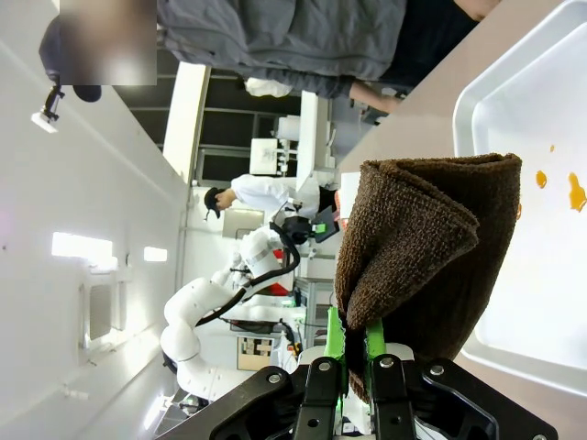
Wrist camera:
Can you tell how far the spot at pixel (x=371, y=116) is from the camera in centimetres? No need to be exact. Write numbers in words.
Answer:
two hundred thirty centimetres
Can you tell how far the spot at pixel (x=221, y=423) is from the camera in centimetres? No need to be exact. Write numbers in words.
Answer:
eight centimetres
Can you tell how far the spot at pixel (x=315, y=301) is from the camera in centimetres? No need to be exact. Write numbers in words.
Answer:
two hundred thirty-six centimetres
